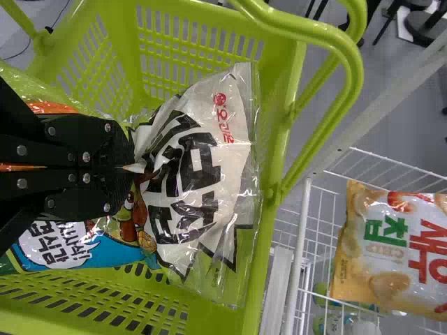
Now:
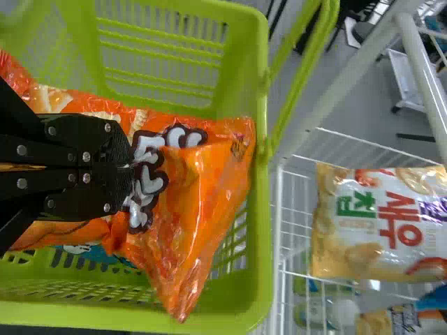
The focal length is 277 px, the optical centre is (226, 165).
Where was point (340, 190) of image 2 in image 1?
[370, 213]
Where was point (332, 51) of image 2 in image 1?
[379, 46]
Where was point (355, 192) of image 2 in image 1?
[386, 217]
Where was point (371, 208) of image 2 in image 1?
[402, 236]
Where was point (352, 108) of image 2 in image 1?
[396, 108]
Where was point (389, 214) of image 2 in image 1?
[422, 245]
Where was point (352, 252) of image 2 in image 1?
[376, 280]
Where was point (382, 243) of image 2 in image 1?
[411, 275]
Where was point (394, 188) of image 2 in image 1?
[430, 216]
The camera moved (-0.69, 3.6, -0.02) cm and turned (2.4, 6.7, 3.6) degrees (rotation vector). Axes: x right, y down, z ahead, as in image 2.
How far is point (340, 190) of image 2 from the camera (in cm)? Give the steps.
Match in image 1: (370, 213)
Lens distortion: small
With the camera's turn undone = (370, 213) rotated by (-2.4, -6.7, -3.6) degrees = (335, 214)
Shift in y = 214 - 190 = 24 px
Pixels from centre = 214 - 165 = 49 px
Depth = (focal length × move down - pixels from centre × move ahead) / shift = (277 × 3.6 - 49 × (-0.02)) / 24 = (997.2 - (-0.98)) / 24 = 998.18 / 24 = 41.6 cm
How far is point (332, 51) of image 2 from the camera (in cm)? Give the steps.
Match in image 1: (379, 46)
Lens distortion: small
With the camera's turn undone = (379, 46) rotated by (-2.4, -6.7, -3.6) degrees = (330, 58)
Shift in y = 58 - 51 = 7 px, too small to triangulate
Depth ≈ 195.9 cm
